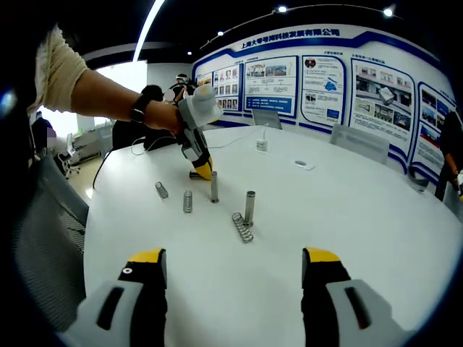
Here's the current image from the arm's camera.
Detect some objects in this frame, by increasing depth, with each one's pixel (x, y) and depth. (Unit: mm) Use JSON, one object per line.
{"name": "metal spring", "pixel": [244, 233], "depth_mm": 200}
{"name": "metal pin", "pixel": [249, 204], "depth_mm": 204}
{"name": "black wristwatch", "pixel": [137, 112], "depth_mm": 218}
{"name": "metal spring", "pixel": [187, 203], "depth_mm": 256}
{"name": "metal pin", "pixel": [214, 199], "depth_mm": 273}
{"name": "metal spring", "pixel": [163, 192], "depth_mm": 284}
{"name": "white power adapter", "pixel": [261, 144], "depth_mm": 551}
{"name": "wall poster", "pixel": [323, 76], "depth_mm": 1465}
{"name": "gray chair", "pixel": [270, 118], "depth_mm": 1699}
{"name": "wall poster", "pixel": [270, 84], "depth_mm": 2176}
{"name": "wall poster", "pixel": [226, 86], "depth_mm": 2995}
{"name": "wall poster", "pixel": [205, 79], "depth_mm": 3508}

